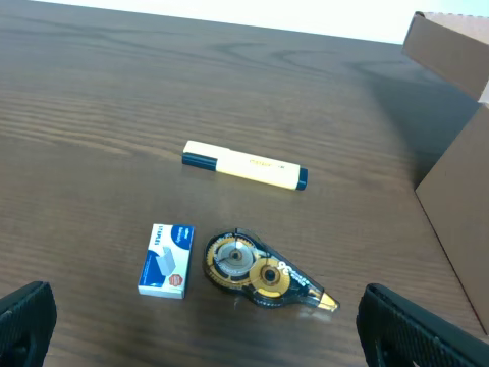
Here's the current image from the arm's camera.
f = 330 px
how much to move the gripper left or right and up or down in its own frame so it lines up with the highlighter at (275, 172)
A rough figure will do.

The gripper should go 0.07 m right and 0.05 m down.

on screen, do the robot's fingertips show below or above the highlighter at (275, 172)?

In the picture, the robot's fingertips are below the highlighter at (275, 172).

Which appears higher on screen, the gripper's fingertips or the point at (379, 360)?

The gripper's fingertips are higher in the picture.

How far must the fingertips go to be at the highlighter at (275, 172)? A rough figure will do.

Estimated at 0.22 m.

